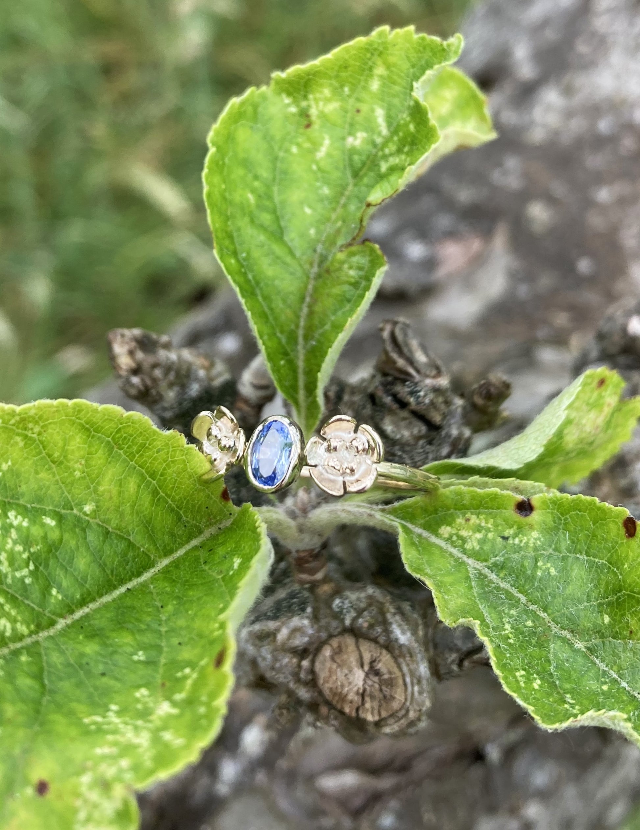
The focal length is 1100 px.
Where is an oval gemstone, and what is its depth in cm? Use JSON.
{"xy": [271, 453], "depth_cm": 9.0}
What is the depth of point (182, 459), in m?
0.085
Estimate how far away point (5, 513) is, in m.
0.082
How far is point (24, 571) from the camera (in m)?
0.081
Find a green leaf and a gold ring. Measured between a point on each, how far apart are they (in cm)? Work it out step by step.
Green leaf: pixel (327, 190), depth ~ 9.4 cm
Gold ring: pixel (294, 460), depth ~ 8.9 cm
Difference across the image ~ 2.3 cm
Depth difference = 9.4 - 8.9 = 0.5 cm
Straight-line distance = sqrt(difference across the image**2 + depth difference**2) = sqrt(2.3**2 + 0.5**2) = 2.4 cm
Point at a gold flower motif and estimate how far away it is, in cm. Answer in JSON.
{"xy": [344, 456], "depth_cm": 8.8}
